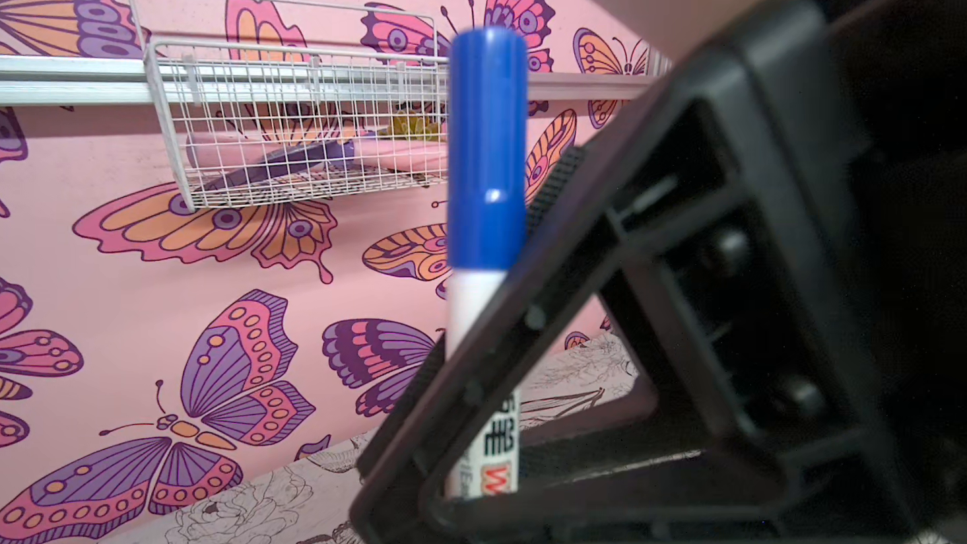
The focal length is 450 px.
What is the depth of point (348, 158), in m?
0.334
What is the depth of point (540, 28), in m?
0.584
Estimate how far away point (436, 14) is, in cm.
50.0
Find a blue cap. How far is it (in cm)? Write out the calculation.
Pixel: (490, 51)
Endpoints: (448, 147), (524, 148)
Size in the image = sqrt((524 - 448)^2 + (148 - 147)^2) = 76 px
True size: about 1.2 cm
Depth = focal length * true size / size in the image = 450 * 1.2 / 76 = 7.1 cm
